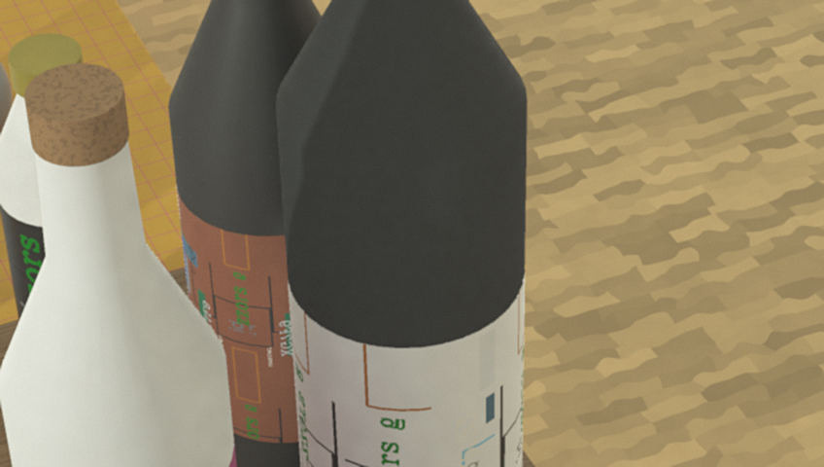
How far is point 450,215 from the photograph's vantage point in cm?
78.9

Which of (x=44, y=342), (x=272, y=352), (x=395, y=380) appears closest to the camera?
(x=44, y=342)

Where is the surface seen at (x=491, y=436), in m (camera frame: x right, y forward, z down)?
(0.030, 0.869, 0.076)

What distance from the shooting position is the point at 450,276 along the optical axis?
807 millimetres

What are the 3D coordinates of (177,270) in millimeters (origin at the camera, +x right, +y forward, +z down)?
(-112, 1099, 18)

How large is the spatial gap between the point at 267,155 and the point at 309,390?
8.9cm

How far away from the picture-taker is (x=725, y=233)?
2062mm

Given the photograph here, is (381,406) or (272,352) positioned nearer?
(381,406)

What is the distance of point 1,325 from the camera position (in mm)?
1072

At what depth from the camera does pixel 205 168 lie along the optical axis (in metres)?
0.870

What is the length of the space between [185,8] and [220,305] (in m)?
1.476

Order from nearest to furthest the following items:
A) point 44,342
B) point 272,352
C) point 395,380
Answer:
point 44,342, point 395,380, point 272,352

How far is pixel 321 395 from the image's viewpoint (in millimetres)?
858

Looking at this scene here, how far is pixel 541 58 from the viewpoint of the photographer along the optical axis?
7.470 feet

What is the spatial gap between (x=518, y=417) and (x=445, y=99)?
6.51 inches

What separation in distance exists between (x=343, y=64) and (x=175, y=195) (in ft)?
1.269

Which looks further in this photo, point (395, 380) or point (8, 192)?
point (8, 192)

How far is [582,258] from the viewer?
2.040m

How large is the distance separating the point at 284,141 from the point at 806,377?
46.70 inches

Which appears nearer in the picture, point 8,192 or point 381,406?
point 381,406

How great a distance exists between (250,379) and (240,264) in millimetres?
61

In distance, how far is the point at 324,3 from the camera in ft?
7.743

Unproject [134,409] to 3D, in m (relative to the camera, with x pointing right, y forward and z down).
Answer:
(-0.089, 0.740, 0.056)
